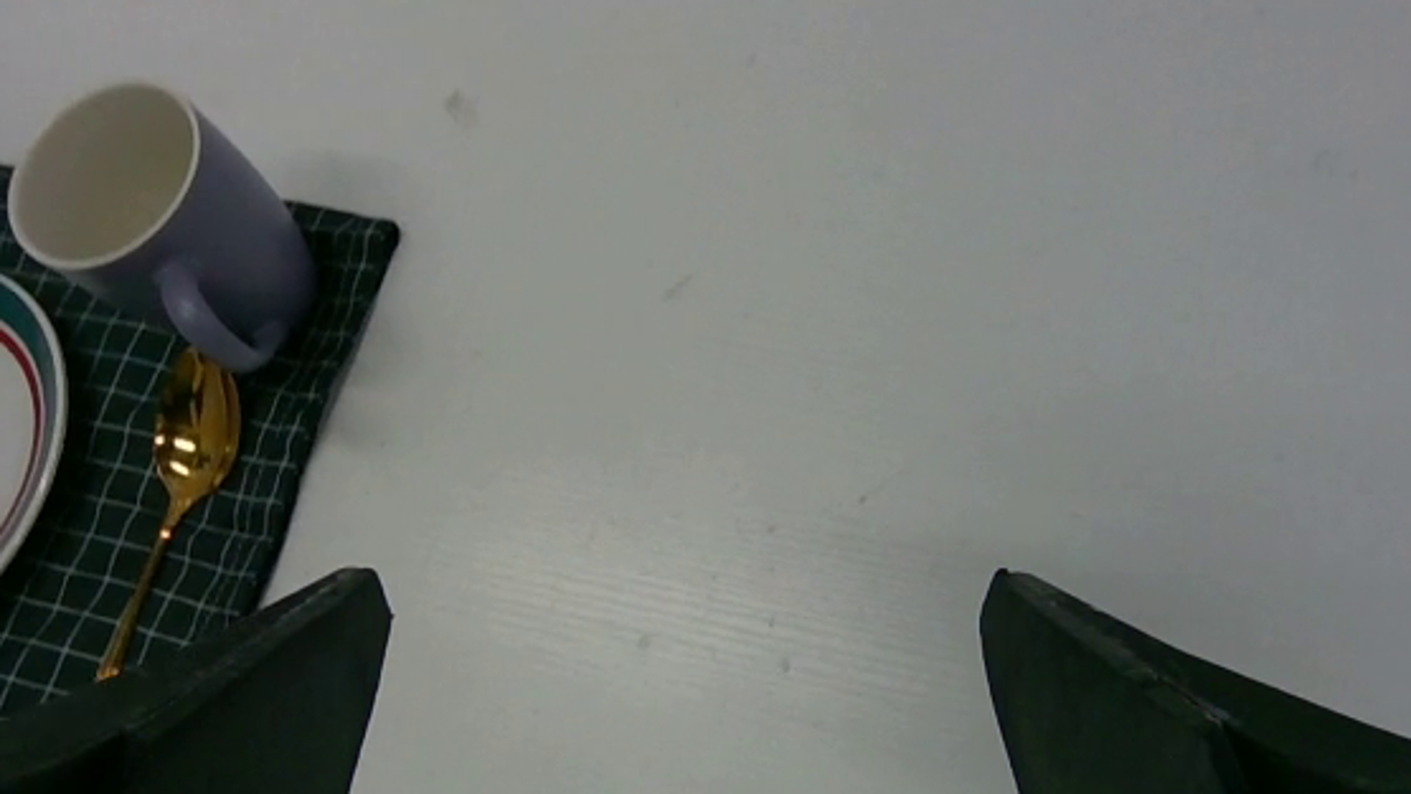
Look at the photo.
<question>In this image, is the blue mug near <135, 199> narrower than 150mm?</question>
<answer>Yes</answer>
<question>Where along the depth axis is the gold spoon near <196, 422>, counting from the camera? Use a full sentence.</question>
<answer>Along the camera's viewing axis, the gold spoon near <196, 422> is 420mm out.</answer>
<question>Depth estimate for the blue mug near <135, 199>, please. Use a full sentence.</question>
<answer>In camera coordinates, the blue mug near <135, 199> has a depth of 403mm.</answer>
